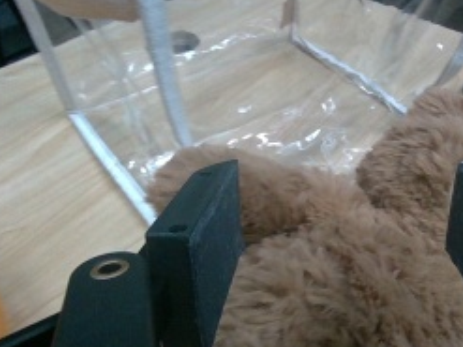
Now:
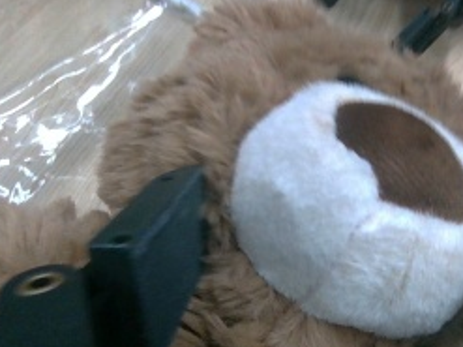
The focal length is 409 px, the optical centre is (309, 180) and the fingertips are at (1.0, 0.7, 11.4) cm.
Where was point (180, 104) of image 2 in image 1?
[426, 140]
